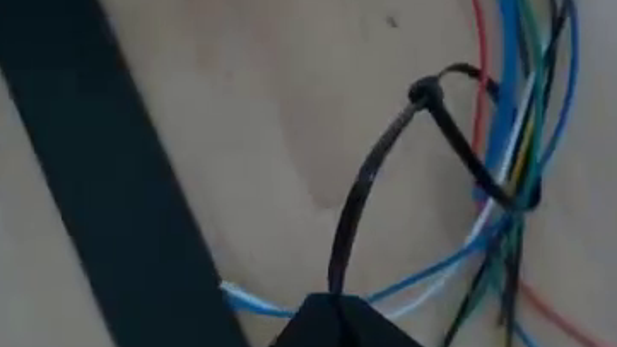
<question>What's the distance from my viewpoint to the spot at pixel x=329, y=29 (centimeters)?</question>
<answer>From the lens, the spot at pixel x=329, y=29 is about 24.0 centimeters away.</answer>
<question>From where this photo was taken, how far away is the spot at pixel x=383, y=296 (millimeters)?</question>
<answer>The spot at pixel x=383, y=296 has a depth from the camera of 227 millimeters.</answer>
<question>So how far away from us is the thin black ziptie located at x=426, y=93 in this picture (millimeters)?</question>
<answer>The z-distance from the camera to the thin black ziptie located at x=426, y=93 is 232 millimeters.</answer>
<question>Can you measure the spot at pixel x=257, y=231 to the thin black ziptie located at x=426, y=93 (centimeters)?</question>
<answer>The distance from the spot at pixel x=257, y=231 to the thin black ziptie located at x=426, y=93 is 9.0 centimeters.</answer>
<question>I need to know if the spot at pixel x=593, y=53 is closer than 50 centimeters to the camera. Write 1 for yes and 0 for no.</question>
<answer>1</answer>
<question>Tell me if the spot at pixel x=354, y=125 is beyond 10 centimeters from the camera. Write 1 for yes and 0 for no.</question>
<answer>1</answer>
